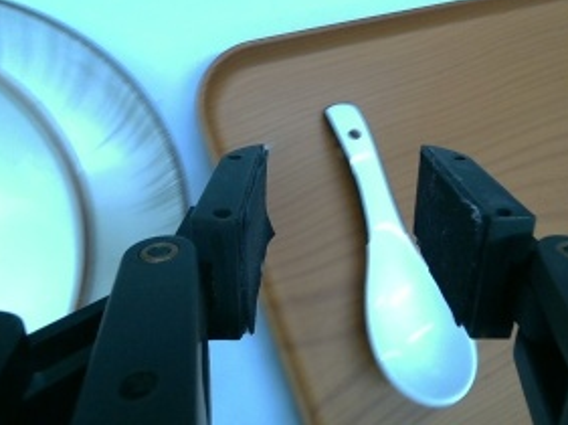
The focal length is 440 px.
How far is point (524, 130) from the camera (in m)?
0.242
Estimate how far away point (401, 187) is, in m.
0.212
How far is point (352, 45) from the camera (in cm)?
22.6
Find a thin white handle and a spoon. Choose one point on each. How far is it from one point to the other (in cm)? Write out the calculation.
Thin white handle: at (344, 116), depth ≈ 20.7 cm
Spoon: at (425, 351), depth ≈ 18.9 cm
Difference across the image ≈ 10.9 cm
Depth difference = 20.7 - 18.9 = 1.8 cm
Distance = √(difference across the image² + depth difference²) = √(10.9² + 1.8²) = 11.0 cm
